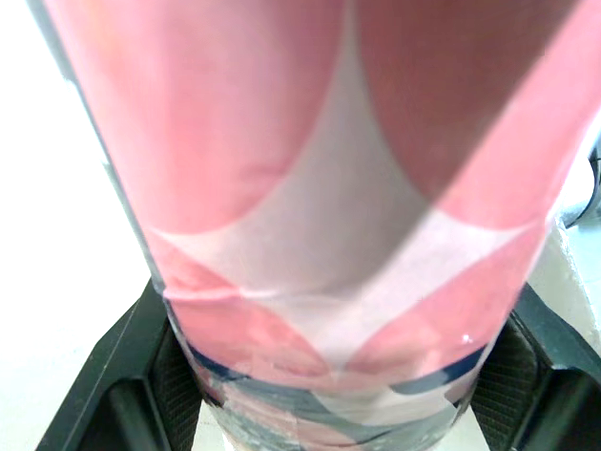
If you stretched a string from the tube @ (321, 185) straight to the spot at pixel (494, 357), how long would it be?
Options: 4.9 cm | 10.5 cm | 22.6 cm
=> 4.9 cm
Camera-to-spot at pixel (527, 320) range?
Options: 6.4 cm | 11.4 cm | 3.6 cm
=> 6.4 cm
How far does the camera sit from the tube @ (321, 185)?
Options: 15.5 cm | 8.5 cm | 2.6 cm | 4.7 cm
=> 4.7 cm
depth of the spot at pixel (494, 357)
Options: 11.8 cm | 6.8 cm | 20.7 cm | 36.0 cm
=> 6.8 cm
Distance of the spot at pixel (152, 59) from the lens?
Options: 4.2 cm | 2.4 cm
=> 4.2 cm
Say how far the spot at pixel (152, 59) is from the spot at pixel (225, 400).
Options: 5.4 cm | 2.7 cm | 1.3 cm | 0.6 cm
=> 5.4 cm
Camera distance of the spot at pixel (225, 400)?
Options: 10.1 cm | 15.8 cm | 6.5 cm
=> 6.5 cm
